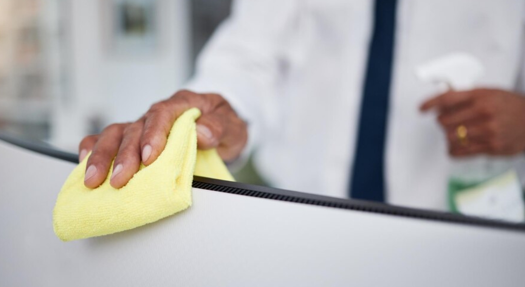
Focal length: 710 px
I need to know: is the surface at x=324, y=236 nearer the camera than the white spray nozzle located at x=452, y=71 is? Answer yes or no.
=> yes
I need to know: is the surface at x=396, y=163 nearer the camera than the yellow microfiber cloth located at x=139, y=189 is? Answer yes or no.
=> no
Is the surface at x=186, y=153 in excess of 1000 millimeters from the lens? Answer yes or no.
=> no
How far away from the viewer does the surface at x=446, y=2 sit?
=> approx. 121.3 centimeters
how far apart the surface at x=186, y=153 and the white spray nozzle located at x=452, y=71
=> approx. 47.8 centimeters
